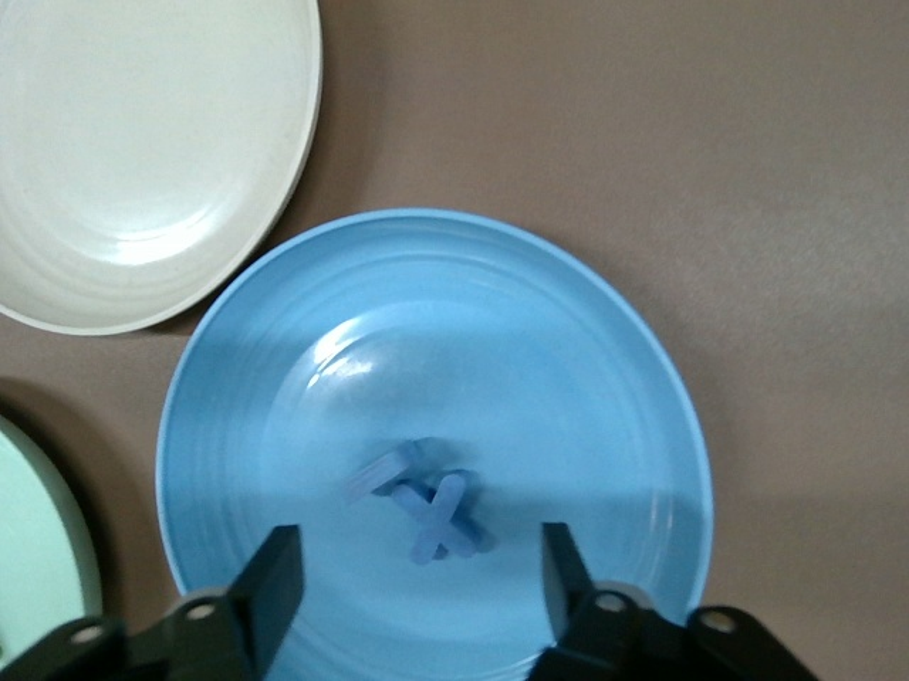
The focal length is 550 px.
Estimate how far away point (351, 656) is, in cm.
21.5
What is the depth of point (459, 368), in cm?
20.5
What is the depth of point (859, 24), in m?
0.179
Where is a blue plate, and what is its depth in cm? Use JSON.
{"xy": [443, 329], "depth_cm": 20.5}
